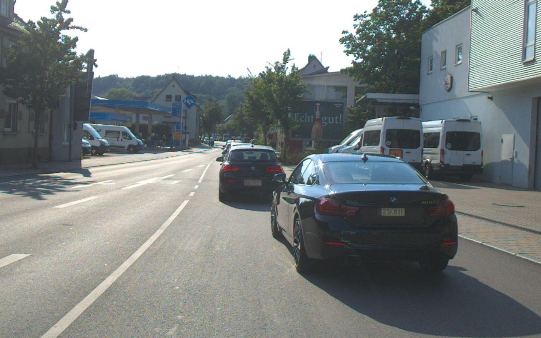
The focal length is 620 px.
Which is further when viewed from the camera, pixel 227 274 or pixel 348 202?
pixel 227 274

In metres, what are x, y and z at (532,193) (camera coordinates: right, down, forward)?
(8.75, 0.79, 21.09)

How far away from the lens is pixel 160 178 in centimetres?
2620

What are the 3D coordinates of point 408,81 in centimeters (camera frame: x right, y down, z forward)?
(908, -548, 4104)

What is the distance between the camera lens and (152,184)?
876 inches

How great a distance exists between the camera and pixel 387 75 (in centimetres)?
4279

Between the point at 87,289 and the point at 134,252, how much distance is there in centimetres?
222

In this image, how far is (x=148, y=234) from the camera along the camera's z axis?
1010 cm

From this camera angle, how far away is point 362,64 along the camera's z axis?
42.8m

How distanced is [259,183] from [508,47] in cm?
1436

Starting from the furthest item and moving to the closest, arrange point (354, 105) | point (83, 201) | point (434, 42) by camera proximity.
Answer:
point (354, 105)
point (434, 42)
point (83, 201)

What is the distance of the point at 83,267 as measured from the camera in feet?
24.2

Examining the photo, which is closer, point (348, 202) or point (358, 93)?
point (348, 202)

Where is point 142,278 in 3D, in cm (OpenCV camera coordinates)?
(-143, 117, 697)

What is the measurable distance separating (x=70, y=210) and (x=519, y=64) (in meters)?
18.1

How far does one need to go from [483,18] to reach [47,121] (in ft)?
78.9

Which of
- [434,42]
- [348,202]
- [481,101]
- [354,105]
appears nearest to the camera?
[348,202]

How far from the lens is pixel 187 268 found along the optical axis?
7635 millimetres

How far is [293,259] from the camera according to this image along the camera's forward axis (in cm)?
831

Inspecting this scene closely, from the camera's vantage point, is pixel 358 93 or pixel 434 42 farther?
pixel 358 93

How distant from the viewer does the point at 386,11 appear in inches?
1689

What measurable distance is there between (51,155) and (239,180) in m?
23.9

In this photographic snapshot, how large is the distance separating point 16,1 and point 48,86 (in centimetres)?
588
